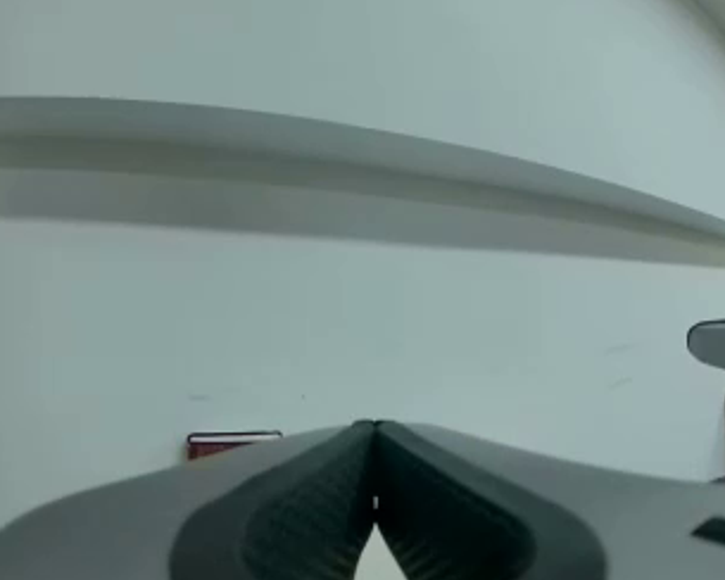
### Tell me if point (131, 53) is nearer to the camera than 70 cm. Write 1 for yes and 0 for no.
1

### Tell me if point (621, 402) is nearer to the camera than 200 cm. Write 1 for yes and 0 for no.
1

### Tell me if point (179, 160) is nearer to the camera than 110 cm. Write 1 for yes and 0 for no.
1

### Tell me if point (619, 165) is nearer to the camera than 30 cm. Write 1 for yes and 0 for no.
0

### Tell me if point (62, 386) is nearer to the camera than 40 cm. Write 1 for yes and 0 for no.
0

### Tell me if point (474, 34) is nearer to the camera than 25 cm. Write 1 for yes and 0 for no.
0

